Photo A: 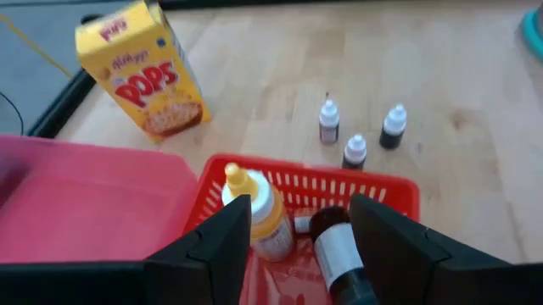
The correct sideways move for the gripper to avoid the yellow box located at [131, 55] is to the right.
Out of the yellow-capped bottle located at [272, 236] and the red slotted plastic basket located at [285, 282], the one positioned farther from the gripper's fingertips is the red slotted plastic basket.
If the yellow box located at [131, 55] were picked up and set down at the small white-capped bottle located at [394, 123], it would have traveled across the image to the right.
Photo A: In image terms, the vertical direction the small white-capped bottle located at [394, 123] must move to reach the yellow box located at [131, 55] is up.
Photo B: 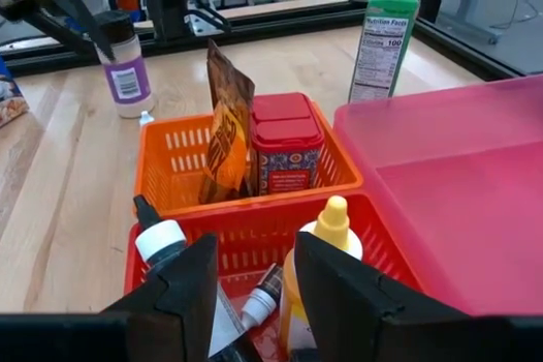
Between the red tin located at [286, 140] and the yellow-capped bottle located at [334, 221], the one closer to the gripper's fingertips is the yellow-capped bottle.
